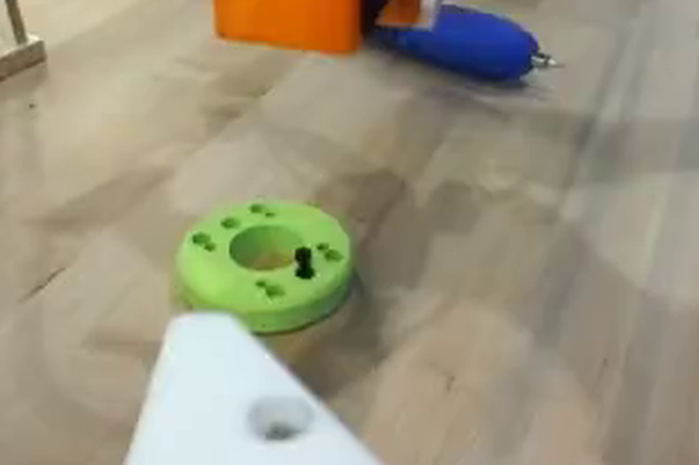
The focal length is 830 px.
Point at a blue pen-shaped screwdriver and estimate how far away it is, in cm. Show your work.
Pixel: (459, 41)
Edge pixels: (452, 71), (471, 10)
Size in the image = √((471 − 452)² + (71 − 10)²) = 64 px
Actual size ≈ 4.6 cm
Depth = focal length × actual size / size in the image = 830 × 4.6 / 64 = 59.7 cm
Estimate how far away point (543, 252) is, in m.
0.46
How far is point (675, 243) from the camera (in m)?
0.47
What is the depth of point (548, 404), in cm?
36.8
